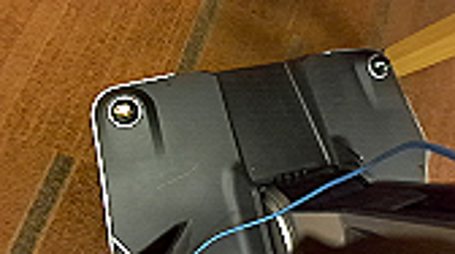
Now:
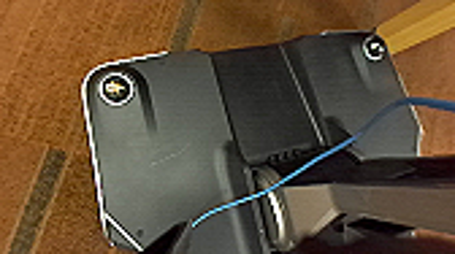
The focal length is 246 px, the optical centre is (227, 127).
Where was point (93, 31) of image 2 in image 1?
[108, 42]
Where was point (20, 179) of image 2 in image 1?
[26, 183]
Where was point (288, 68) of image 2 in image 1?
[293, 87]
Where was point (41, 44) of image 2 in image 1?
[58, 53]
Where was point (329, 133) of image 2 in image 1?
[335, 152]
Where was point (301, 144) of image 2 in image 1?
[308, 163]
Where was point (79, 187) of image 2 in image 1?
[84, 194]
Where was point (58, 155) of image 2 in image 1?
[65, 160]
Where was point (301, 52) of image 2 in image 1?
[310, 73]
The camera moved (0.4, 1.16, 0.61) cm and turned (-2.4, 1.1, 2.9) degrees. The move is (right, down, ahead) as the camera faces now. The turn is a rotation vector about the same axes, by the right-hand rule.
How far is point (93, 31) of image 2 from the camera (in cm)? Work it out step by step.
In image 1: (108, 42)
Lens distortion: small
Corrected for the turn = (108, 42) rotated by (2.4, -1.1, -2.9) degrees = (96, 36)
Disparity in y = 36 - 31 = 5 px, too small to triangulate
Depth ≈ 68.0 cm
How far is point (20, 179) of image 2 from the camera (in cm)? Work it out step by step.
In image 1: (26, 183)
Lens distortion: small
Corrected for the turn = (26, 183) rotated by (2.4, -1.1, -2.9) degrees = (23, 183)
Disparity in y = 183 - 179 = 4 px, too small to triangulate
Depth ≈ 60.0 cm
